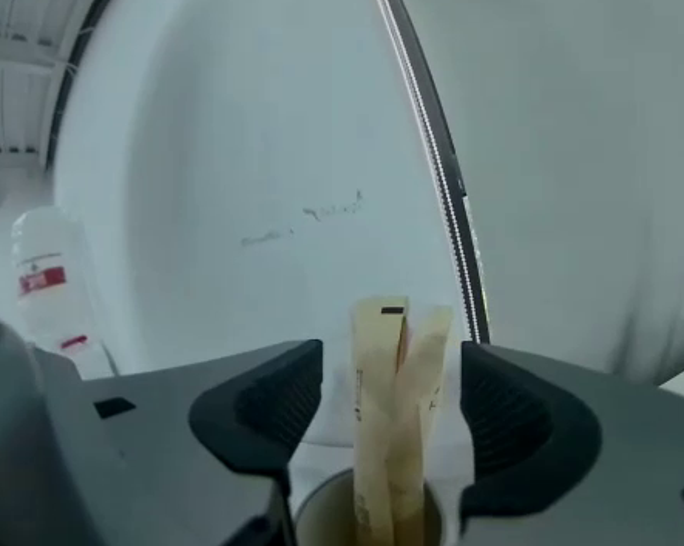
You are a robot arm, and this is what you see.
The depth of the spot at pixel (244,155) is 0.19 m.
The z-distance from the camera to the spot at pixel (535,82) is 0.16 m.
The Euclidean distance from the spot at pixel (535,82) to the spot at pixel (559,131) measures 0.07 m.
Along the camera's viewing axis, the spot at pixel (562,104) is 0.16 m out.
The real-world distance between the spot at pixel (550,74) and the spot at pixel (280,97) is approximately 0.32 m.
The vector from the spot at pixel (562,104) to the spot at pixel (584,85) has a length of 0.04 m.
Looking through the camera, the spot at pixel (550,74) is about 0.15 m away.
The estimated depth of the spot at pixel (584,85) from the camera is 0.13 m.
